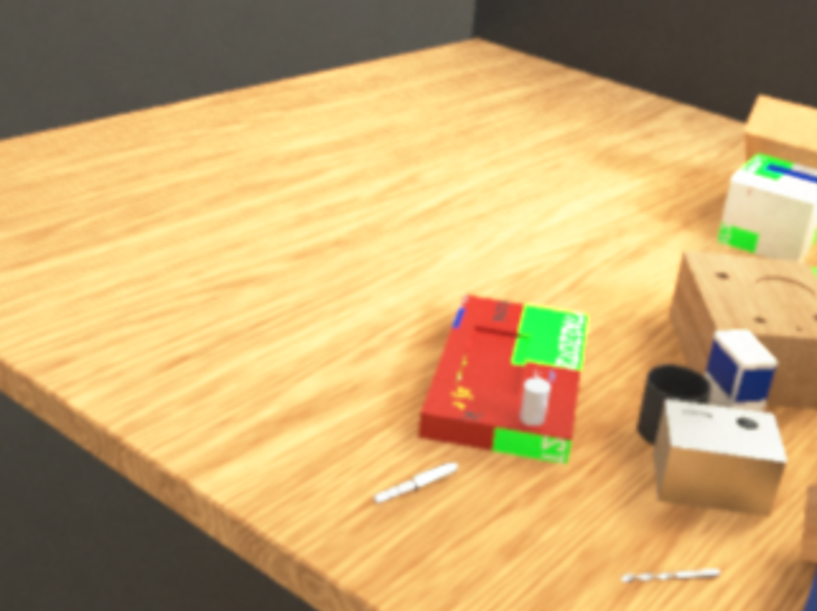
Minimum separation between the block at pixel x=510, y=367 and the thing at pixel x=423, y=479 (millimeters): 31
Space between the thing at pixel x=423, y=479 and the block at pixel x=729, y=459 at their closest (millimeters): 134
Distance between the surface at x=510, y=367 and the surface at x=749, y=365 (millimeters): 176
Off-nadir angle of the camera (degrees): 61
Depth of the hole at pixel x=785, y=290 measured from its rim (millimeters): 3
